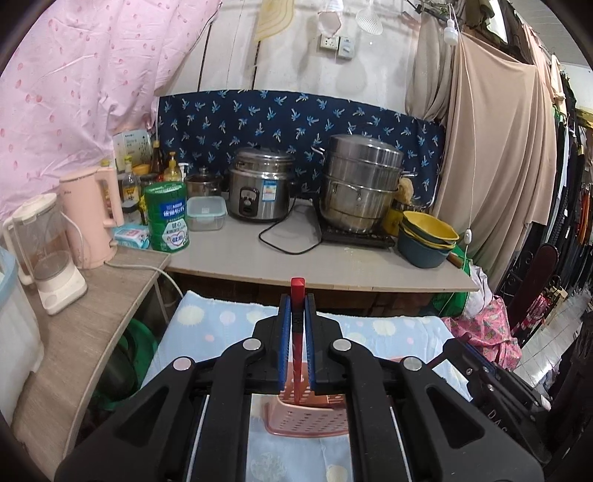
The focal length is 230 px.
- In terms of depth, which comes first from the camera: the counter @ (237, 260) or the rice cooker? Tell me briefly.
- Should be the counter.
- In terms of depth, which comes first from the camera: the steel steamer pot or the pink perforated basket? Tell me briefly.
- Should be the pink perforated basket.
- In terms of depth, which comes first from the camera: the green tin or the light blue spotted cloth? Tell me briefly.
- Should be the light blue spotted cloth.
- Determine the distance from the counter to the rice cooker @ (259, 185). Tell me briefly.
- Around 27.9 cm.
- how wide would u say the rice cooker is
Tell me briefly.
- It measures about 21.4 cm.
